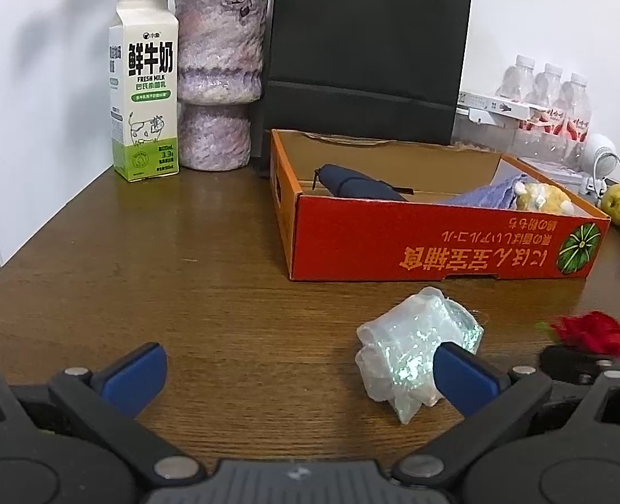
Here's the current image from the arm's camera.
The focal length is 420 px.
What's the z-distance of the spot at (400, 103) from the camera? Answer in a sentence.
That's 20.4 inches.
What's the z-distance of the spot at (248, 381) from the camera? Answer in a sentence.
That's 9.0 inches.
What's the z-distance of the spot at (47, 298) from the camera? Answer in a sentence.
That's 10.5 inches.
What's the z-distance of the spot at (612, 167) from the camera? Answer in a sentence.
That's 24.2 inches.
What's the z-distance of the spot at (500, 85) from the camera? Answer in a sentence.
That's 24.3 inches.
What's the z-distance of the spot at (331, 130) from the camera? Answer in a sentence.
That's 20.9 inches.
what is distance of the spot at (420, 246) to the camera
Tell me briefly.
Depth: 12.8 inches.
